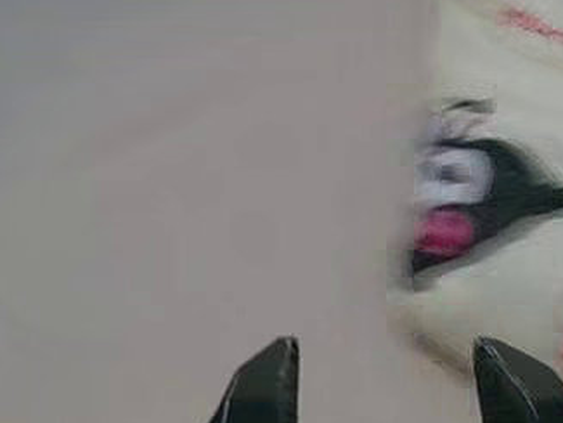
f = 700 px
Find the distance between the point at <520, 380> and the camera. Use centimeters. A rough figure will do. Answer in JSON.
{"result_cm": 9}
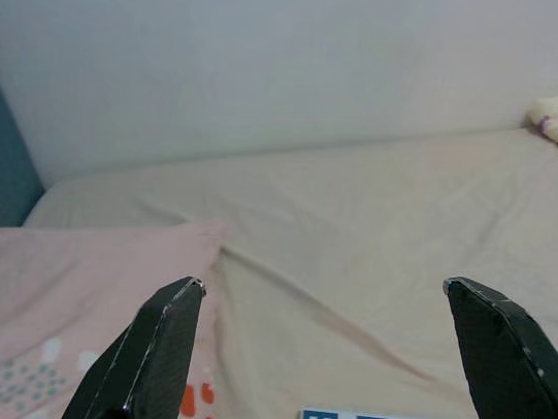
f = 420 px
Find the distance between the point at <439, 272> and the camera. Use centimeters. A rough figure will do. Answer in JSON.
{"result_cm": 69}
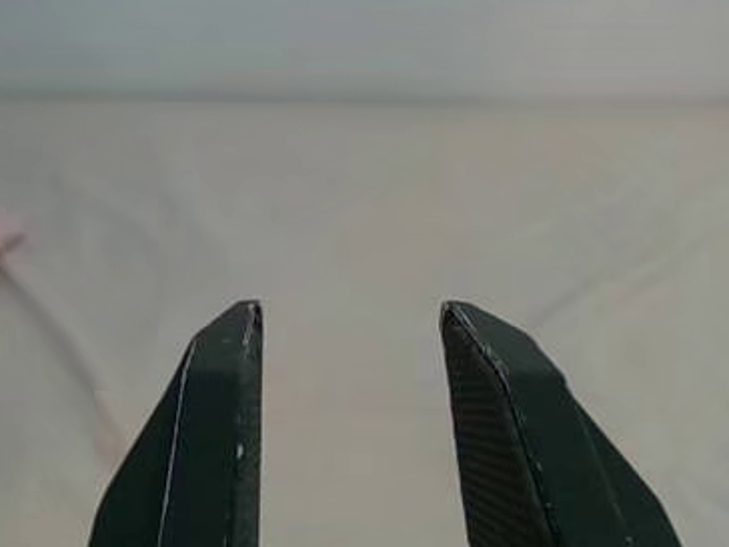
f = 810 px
Find the distance between the point at <521, 219> and the camera. Use centimeters. A rough figure will do. Answer in JSON.
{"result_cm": 84}
